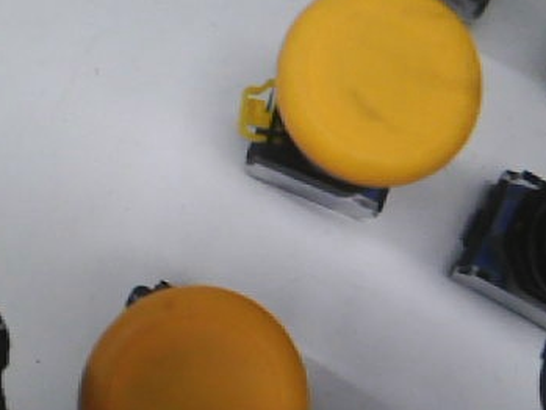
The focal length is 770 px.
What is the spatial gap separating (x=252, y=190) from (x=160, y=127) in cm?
3.0

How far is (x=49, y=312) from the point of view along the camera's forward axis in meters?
0.200

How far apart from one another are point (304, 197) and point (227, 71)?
0.041m

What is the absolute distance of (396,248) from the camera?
0.686 ft

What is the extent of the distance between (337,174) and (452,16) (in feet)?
0.119

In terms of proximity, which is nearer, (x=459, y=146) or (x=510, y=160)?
(x=459, y=146)

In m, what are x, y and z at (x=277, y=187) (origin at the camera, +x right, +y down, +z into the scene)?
(0.001, -0.005, 0.205)

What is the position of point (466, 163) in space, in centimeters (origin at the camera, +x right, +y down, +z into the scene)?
(5.4, -1.2, 21.3)

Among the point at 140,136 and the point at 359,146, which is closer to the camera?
the point at 359,146

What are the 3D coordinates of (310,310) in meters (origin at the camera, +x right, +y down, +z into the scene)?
(0.010, 0.028, 0.205)

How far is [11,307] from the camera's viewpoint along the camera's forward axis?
199mm

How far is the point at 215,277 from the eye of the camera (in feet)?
0.669

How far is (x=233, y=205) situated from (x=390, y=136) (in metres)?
0.079

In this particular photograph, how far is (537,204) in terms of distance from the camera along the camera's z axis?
17.2cm

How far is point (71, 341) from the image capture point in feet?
0.654

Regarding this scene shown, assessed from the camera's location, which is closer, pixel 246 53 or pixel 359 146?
pixel 359 146

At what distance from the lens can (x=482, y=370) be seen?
0.678ft

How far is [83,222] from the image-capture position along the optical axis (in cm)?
20.3

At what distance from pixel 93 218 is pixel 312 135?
0.289ft

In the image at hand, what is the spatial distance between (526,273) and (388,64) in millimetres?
65

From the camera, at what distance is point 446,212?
211mm
